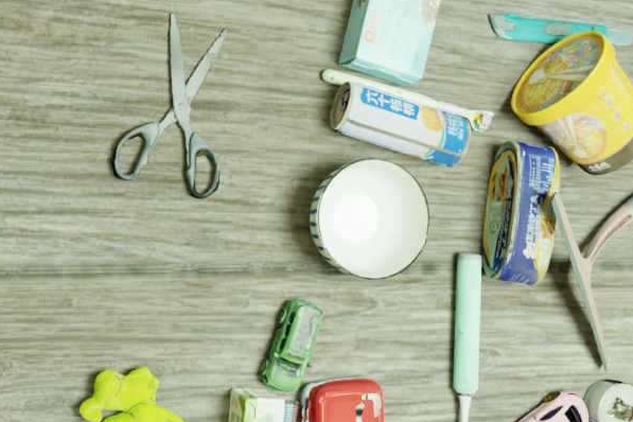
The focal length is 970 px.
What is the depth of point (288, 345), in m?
0.924
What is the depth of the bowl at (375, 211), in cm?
95.1
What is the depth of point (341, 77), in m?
0.985
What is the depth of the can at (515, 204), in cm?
101.4
